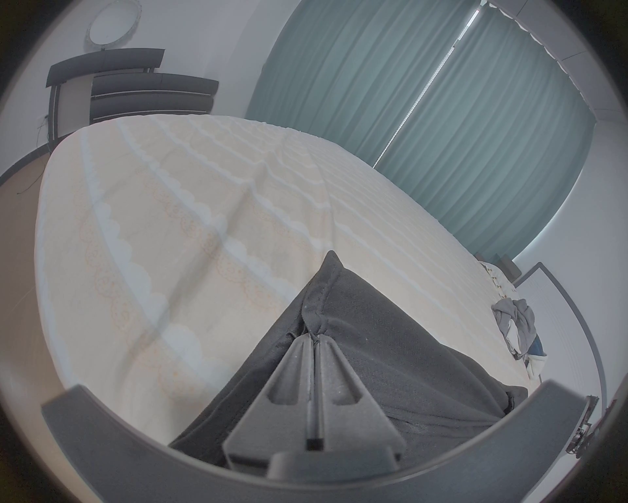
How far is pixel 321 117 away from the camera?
135.2cm

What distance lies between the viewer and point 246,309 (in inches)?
4.25

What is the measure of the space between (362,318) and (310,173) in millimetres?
303

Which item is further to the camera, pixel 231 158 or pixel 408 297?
pixel 231 158

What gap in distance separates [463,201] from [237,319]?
1796 millimetres

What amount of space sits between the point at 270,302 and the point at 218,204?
11.1cm

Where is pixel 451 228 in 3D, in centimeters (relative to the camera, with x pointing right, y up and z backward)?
(128.5, 21.9, -129.7)

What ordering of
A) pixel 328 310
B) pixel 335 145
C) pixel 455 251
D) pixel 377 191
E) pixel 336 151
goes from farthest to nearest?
pixel 335 145
pixel 336 151
pixel 455 251
pixel 377 191
pixel 328 310

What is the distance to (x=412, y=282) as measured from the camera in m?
0.24

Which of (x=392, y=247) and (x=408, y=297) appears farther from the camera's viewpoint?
(x=392, y=247)

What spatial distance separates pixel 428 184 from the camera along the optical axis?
48.81 inches

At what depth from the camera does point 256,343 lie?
96mm

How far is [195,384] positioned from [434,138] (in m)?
1.76

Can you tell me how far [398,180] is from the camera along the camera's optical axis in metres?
1.34

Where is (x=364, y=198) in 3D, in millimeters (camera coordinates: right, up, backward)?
(130, 136, -409)

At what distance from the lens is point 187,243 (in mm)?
111

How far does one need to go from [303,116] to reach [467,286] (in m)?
1.86

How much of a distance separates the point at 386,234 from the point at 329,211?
0.14 meters

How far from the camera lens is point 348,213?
0.964ft

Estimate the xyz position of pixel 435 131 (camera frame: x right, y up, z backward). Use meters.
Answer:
(0.996, 0.989, -1.014)

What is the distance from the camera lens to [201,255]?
112 millimetres

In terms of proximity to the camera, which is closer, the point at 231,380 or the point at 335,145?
the point at 231,380

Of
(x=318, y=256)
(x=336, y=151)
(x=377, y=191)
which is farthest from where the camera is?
(x=336, y=151)
